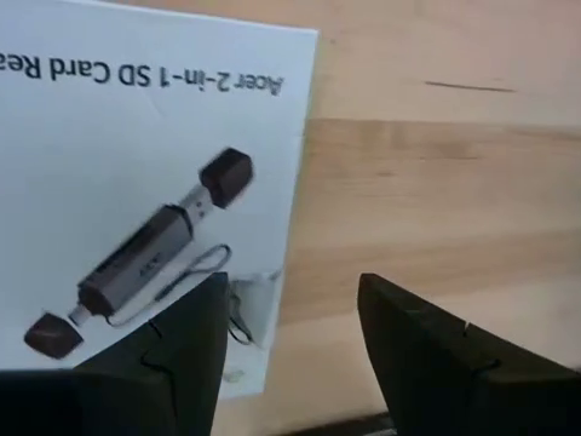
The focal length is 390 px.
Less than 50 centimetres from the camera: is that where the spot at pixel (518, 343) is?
Yes
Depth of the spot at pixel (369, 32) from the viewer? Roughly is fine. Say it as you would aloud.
Eleven centimetres
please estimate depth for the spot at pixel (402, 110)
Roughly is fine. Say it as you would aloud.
Twelve centimetres
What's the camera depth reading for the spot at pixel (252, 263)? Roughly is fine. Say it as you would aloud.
Ten centimetres
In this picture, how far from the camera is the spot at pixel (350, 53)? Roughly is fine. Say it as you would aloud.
Eleven centimetres
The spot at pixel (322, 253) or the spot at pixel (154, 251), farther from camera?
The spot at pixel (322, 253)
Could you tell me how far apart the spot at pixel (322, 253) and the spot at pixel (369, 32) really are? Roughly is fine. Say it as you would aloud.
Seven centimetres
